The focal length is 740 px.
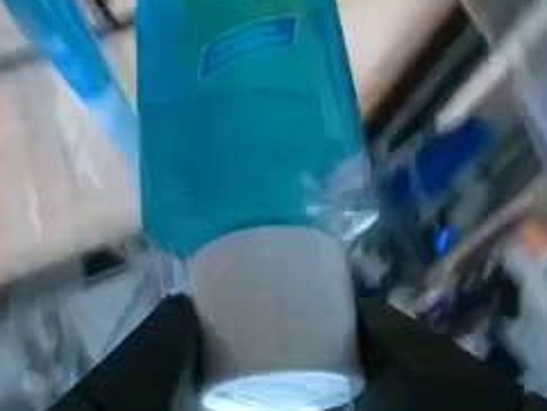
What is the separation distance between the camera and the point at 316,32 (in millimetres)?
114

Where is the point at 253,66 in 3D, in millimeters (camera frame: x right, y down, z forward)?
(-3, -20, 107)

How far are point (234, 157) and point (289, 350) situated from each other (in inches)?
1.11

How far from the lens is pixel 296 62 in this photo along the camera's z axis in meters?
0.11

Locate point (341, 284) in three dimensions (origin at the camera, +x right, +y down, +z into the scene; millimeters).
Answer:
(9, 11, 99)

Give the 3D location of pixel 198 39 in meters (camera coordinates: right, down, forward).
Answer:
(-0.012, -0.025, 0.110)

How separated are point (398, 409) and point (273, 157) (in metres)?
0.04

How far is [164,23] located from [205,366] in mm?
55

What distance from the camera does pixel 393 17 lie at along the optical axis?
46.4 centimetres

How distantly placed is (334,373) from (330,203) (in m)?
0.02

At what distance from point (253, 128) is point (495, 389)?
4.8 cm

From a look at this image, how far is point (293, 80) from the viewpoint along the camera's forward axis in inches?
4.24

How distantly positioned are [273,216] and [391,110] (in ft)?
1.57

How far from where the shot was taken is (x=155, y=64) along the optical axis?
11.4 centimetres

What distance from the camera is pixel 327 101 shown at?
11.0cm

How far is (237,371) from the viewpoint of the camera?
9.0 cm

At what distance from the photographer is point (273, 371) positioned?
8.9 centimetres

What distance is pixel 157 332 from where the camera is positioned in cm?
8.9
